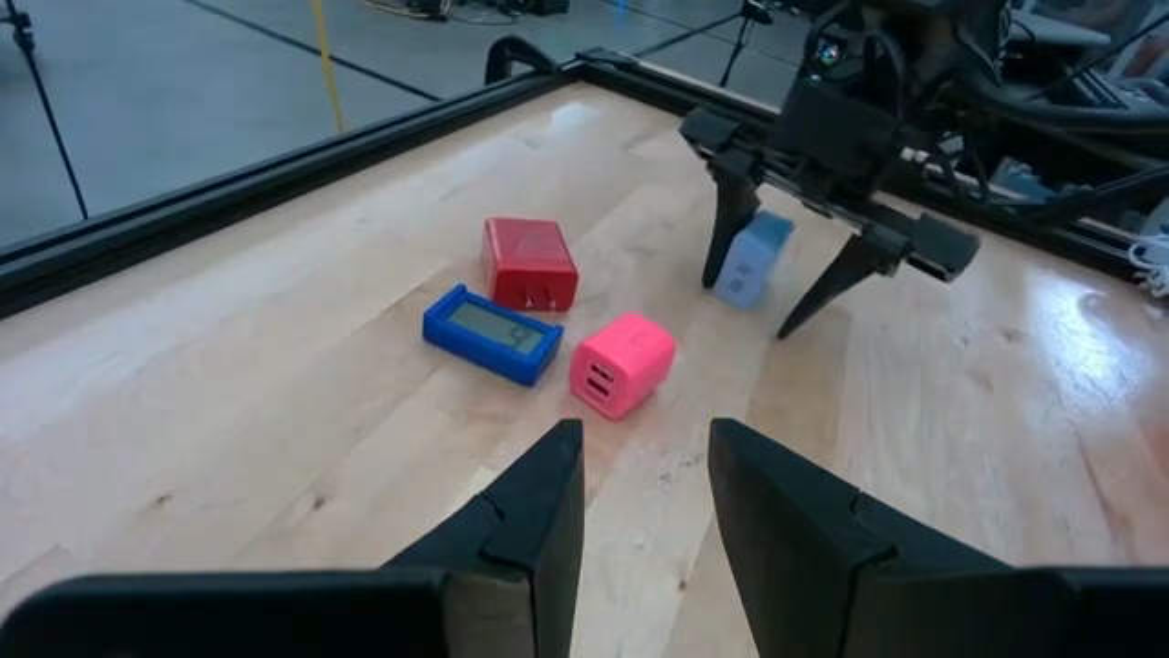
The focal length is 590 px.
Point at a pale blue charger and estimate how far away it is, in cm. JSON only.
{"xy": [753, 260], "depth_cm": 36.4}
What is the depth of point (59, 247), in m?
0.271
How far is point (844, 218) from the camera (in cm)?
34.2
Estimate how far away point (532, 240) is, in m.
0.341
